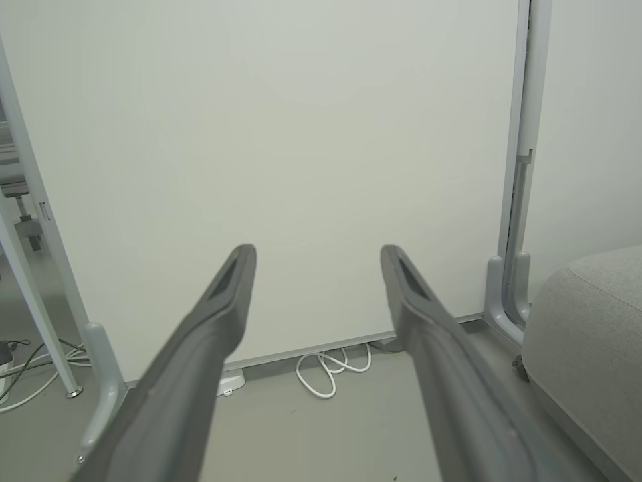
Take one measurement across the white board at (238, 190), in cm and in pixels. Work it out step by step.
Physical size: about 96.1 cm
Edges: (46, 190), (501, 190)
Size in pixels = 501 - 46 = 455 px
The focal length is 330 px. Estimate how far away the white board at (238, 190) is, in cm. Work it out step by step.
Distance from the camera = focal length * physical size / size in pixels = 330 * 96.1 / 455 = 69.7 cm
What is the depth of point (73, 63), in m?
0.543
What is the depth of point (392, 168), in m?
0.714
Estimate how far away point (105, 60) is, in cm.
55.1
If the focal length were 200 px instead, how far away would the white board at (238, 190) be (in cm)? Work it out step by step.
Distance from the camera = focal length * physical size / size in pixels = 200 * 96.1 / 455 = 42.2 cm
